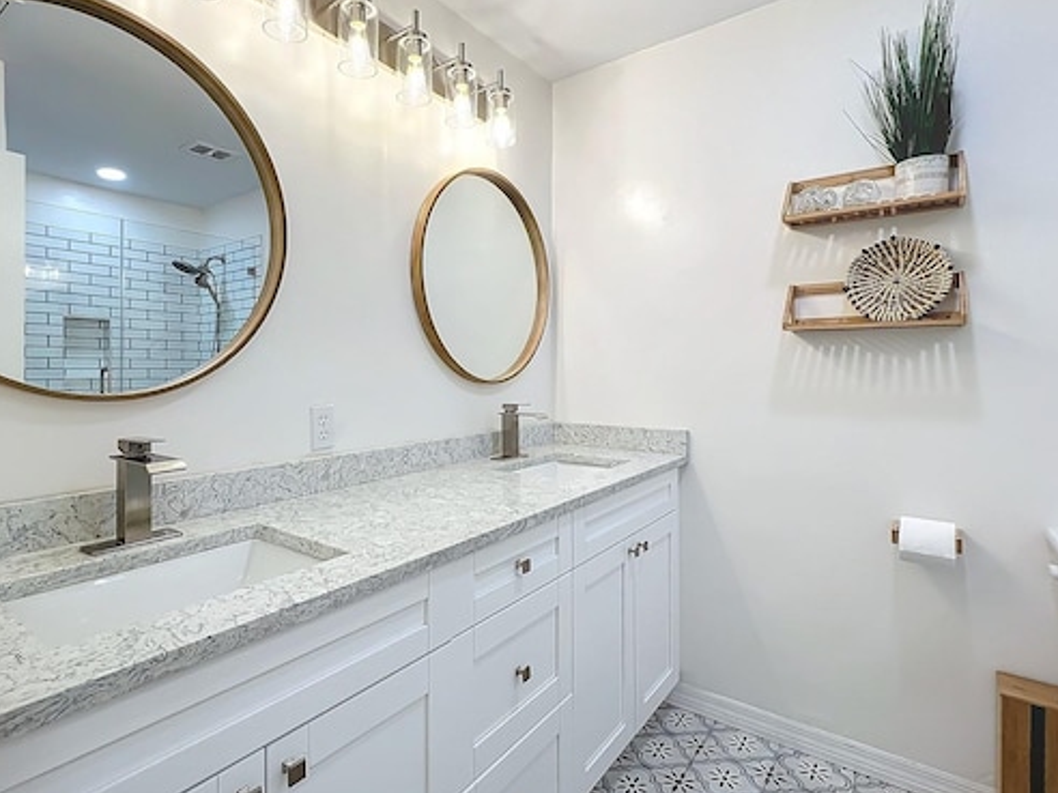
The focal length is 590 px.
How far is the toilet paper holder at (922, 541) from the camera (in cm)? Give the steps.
Edge pixels: (889, 533), (964, 543)
Actual span ≈ 21.4 cm
Apparent span = √((964 - 889)² + (543 - 533)²) = 76 px
Distance = focal length · actual span / apparent span = 590 · 21.4 / 76 = 166.1 cm
